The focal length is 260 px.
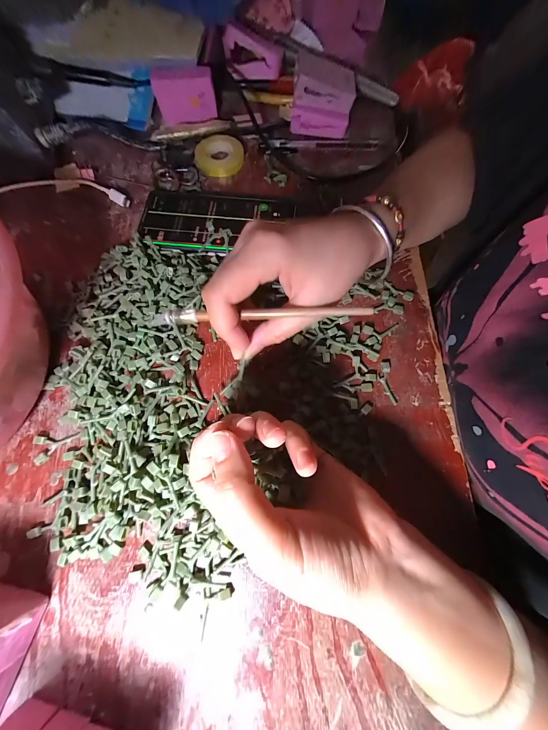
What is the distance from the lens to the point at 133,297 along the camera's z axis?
0.236 meters

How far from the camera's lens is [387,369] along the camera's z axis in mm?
230

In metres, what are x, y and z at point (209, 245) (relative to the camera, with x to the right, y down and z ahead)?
(-0.066, -0.122, 0.263)

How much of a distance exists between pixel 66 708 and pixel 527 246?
419 millimetres

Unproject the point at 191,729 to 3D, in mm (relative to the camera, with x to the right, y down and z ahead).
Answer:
(-52, 230, 163)

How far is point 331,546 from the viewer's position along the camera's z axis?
11.8 centimetres

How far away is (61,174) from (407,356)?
45.3 centimetres

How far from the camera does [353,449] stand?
0.208 metres

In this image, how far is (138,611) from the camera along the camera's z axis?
7.11 inches

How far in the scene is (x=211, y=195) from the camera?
292 millimetres

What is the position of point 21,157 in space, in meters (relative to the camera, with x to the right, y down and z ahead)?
(-0.273, -0.225, 0.280)

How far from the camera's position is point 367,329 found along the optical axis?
0.797 ft

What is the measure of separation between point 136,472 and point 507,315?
0.919 feet

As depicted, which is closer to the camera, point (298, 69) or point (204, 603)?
point (204, 603)

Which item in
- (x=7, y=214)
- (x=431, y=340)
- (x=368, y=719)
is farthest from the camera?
(x=7, y=214)

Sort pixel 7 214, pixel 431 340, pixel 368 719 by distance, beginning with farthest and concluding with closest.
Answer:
pixel 7 214, pixel 431 340, pixel 368 719

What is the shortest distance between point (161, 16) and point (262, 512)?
0.522m

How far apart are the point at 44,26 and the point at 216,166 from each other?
0.253 m

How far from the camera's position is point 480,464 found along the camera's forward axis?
170 millimetres

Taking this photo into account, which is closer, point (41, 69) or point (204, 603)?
point (204, 603)

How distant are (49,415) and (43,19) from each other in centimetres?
45.5

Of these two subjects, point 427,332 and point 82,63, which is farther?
point 82,63

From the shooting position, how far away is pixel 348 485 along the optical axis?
6.00 inches
